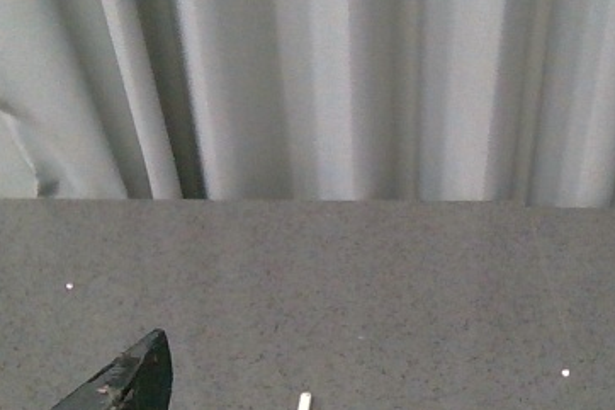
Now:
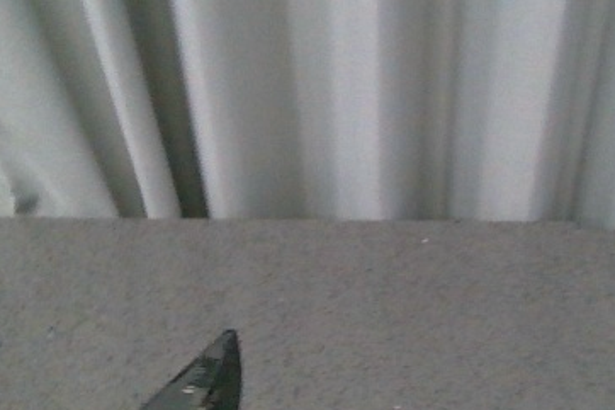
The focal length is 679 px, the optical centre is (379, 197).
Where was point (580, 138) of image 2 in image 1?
[528, 127]
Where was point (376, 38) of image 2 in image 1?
[348, 38]
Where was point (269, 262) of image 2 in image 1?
[257, 231]
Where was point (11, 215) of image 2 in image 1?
[34, 196]
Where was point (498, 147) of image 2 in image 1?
[456, 134]
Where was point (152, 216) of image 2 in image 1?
[156, 197]
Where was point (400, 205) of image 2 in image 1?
[373, 183]
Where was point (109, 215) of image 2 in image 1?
[119, 196]
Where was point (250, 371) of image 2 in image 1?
[239, 312]
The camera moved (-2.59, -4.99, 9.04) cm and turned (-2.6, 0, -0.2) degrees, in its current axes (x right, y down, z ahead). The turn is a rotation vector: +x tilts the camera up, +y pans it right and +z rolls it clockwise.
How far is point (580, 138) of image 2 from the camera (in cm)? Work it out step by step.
Match in image 1: (528, 127)
Lens distortion: small
Without the rotation = (528, 127) rotated by (2.6, 0, 0.2) degrees = (529, 96)
Shift in x = 529 - 580 = -51 px
Pixels from centre = 529 - 379 = 150 px
Depth = (focal length * move right - pixels from centre * move ahead) / shift = (679 * (-2.59) - 150 * 9.04) / (-51) = (-1758.61 - 1356) / (-51) = -3114.61 / (-51) = 61.1 cm
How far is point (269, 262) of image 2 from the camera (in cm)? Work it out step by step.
Match in image 1: (257, 231)
Lens distortion: small
Without the rotation = (257, 231) rotated by (2.6, 0, 0.2) degrees = (257, 200)
Shift in y = 200 - 262 = -62 px
Pixels from centre = 200 - 197 = 3 px
Depth = (focal length * move down - pixels from centre * move ahead) / shift = (679 * (-4.99) - 3 * 9.04) / (-62) = (-3388.21 - 27.12) / (-62) = -3415.33 / (-62) = 55.1 cm
